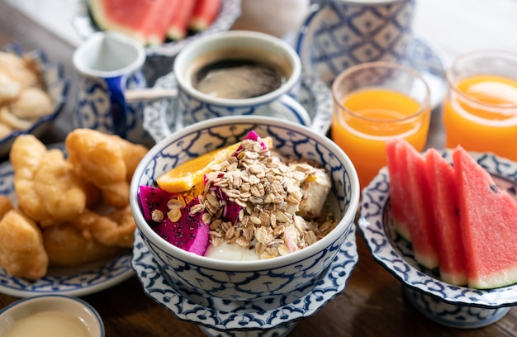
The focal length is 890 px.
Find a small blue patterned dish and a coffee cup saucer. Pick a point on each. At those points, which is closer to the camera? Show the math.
Small blue patterned dish: at (260, 269), depth ~ 49.0 cm
Coffee cup saucer: at (288, 111), depth ~ 63.6 cm
Compare the depths: 49.0 < 63.6
Closer to the camera: small blue patterned dish
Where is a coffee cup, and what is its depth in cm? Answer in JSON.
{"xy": [238, 78], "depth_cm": 68.2}
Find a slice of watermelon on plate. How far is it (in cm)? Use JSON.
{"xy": [446, 218], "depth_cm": 56.4}
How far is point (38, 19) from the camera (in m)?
0.892
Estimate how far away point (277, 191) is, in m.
0.522
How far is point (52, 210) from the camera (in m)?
0.590
